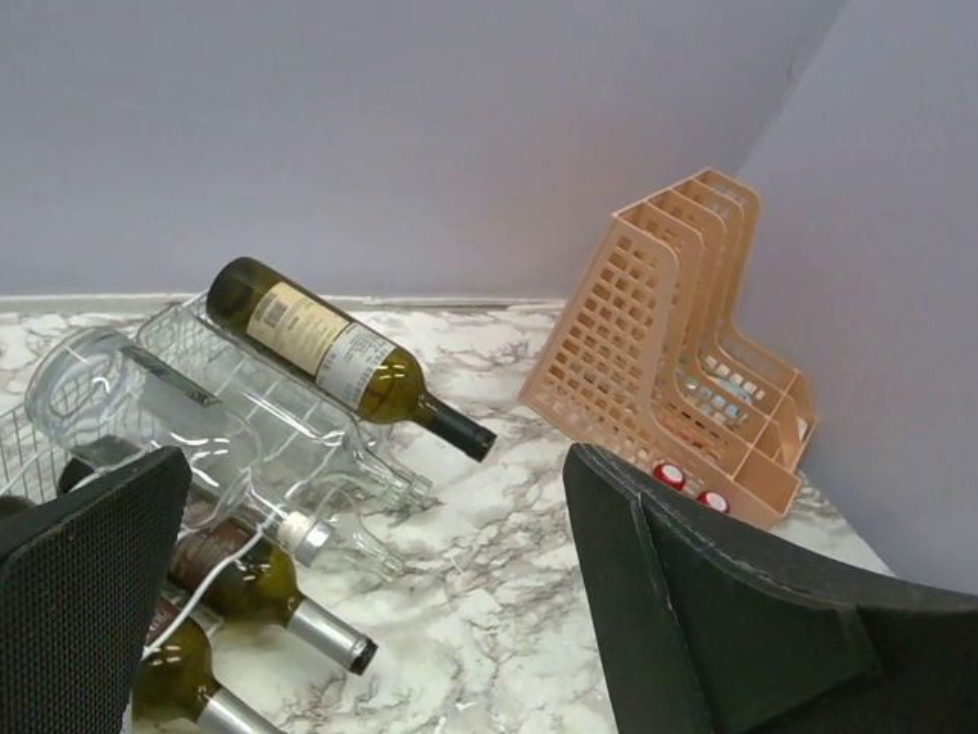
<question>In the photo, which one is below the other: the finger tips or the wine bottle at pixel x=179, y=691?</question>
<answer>the wine bottle at pixel x=179, y=691</answer>
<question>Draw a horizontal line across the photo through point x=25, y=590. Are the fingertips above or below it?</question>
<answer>above</answer>
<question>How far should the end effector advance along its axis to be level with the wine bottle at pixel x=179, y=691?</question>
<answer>4.1 cm</answer>
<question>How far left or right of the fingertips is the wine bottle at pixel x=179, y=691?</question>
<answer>14.5 cm to the left</answer>
